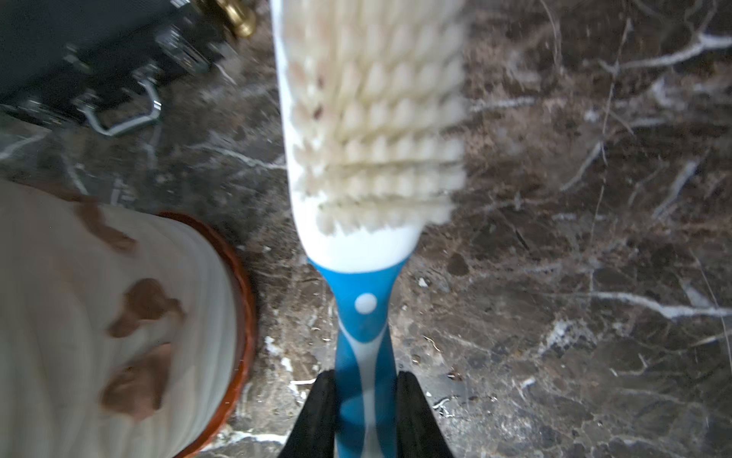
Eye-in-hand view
<question>nearer the camera? point [320, 304] or point [159, 172]</question>
<answer>point [320, 304]</answer>
<question>Compared with point [611, 226], is point [236, 20] farther from the camera?</question>
<answer>Yes.</answer>
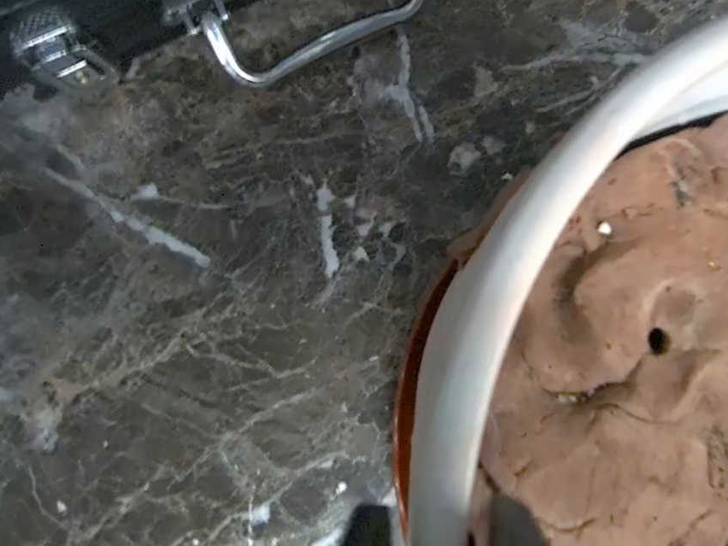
<question>nearer the camera? point [218, 327] or point [688, 266]</question>
<answer>point [688, 266]</answer>
<question>Compared with point [257, 472], is point [619, 372] farther from the camera?</question>
<answer>No.</answer>
